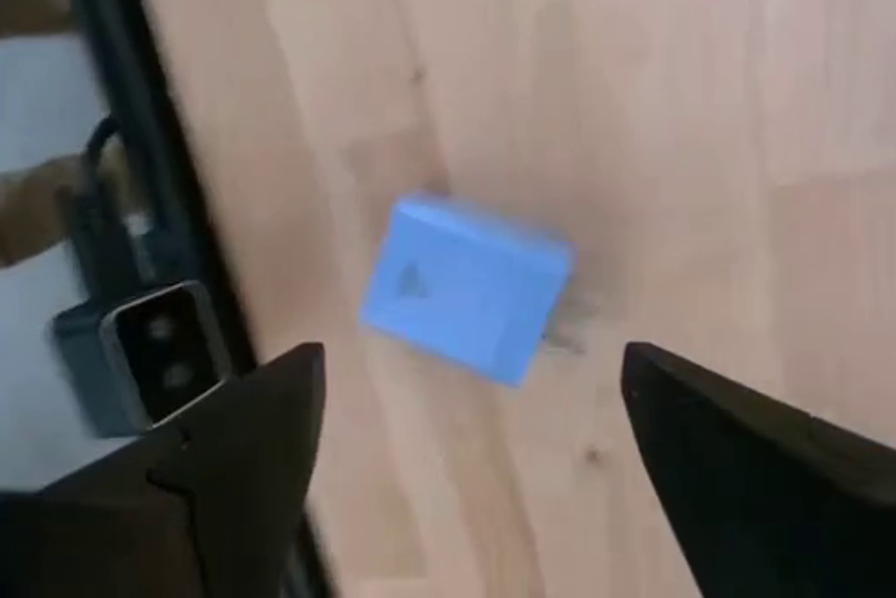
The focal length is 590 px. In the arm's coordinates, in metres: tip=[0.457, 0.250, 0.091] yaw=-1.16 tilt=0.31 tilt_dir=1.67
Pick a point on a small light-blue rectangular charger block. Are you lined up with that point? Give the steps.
Small light-blue rectangular charger block: pixel (471, 271)
Where the gripper would land: (530, 276)
Gap right in the picture ≈ -0.017 m
Gap up in the picture ≈ 0.001 m
Picture right, in the arm's axes = (cos(yaw), sin(yaw)) = (cos(-1.16), sin(-1.16)) = (0.399, -0.917)
Picture up, in the arm's axes = (-sin(yaw), cos(yaw)) = (0.917, 0.399)
Move = gap right × picture right + gap up × picture up = -0.017 × (0.399, -0.917) + 0.001 × (0.917, 0.399) = (-0.006, 0.016) m
Goal = tip + move = (0.457, 0.250) + (-0.006, 0.016) = (0.451, 0.266) m
Distance to move = √((-0.006)² + 0.016²) = 0.017 m
Lined up (within 0.02 m)? 0.017 < 0.02, so yes
